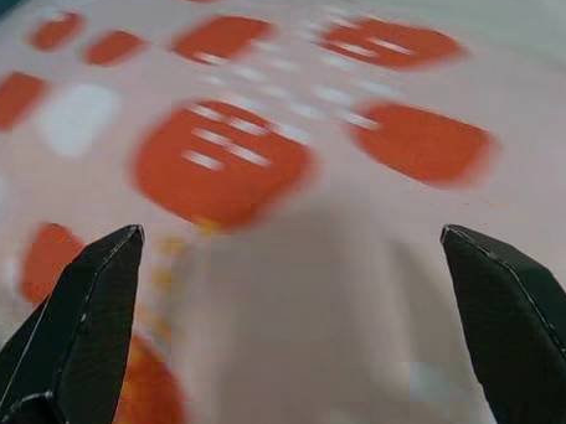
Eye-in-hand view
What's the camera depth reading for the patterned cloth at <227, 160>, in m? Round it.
0.20 metres.
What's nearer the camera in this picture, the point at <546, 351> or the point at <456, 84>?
The point at <546, 351>.
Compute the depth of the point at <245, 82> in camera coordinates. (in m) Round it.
0.23 metres.
